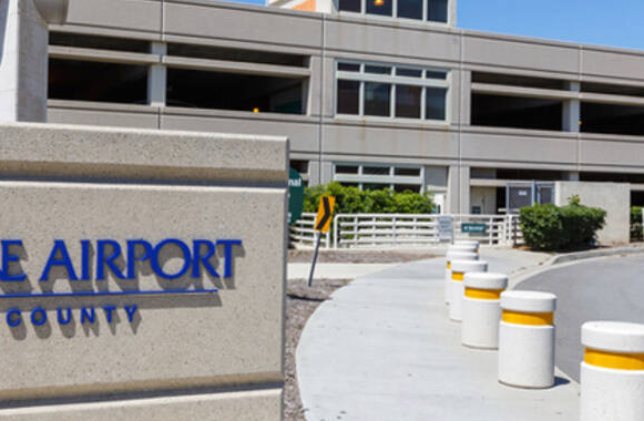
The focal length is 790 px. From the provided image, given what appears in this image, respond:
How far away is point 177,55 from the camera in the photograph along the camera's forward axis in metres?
32.9

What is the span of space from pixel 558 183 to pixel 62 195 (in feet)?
101

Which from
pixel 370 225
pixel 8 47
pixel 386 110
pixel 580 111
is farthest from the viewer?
pixel 580 111

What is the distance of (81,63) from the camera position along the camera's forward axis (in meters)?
34.7

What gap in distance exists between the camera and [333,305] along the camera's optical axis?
1383 centimetres

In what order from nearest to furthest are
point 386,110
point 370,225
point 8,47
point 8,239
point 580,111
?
1. point 8,239
2. point 8,47
3. point 370,225
4. point 386,110
5. point 580,111

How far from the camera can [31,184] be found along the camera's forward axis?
4.28 metres

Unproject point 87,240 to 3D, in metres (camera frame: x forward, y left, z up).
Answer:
(4.45, 1.35, -0.17)

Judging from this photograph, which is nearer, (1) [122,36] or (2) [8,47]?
(2) [8,47]

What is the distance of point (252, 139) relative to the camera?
488cm

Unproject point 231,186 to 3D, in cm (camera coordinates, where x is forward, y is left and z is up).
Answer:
(487, 57, 15)

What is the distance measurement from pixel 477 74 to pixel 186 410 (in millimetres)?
36682

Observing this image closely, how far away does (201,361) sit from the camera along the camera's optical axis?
475 centimetres

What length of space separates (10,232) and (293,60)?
105ft

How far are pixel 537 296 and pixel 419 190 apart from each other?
2883 centimetres

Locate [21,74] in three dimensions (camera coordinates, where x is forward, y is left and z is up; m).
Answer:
(5.71, 2.23, 1.01)

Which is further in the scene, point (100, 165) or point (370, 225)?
point (370, 225)

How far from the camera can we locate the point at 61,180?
438cm

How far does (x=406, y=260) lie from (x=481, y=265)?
40.8ft

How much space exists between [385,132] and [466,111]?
14.5ft

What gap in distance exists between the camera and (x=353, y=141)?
35.4 metres

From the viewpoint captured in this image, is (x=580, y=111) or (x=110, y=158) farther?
(x=580, y=111)

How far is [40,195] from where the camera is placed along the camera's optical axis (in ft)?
14.1
